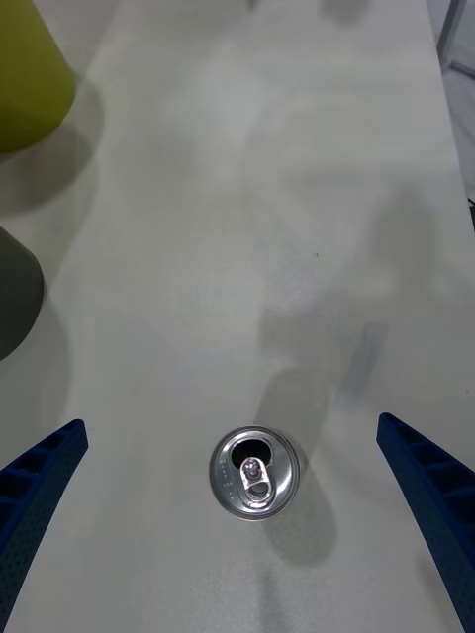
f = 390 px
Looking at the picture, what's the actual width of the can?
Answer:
5.2 centimetres, roughly.
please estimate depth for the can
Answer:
The camera is 22.3 centimetres from the can.
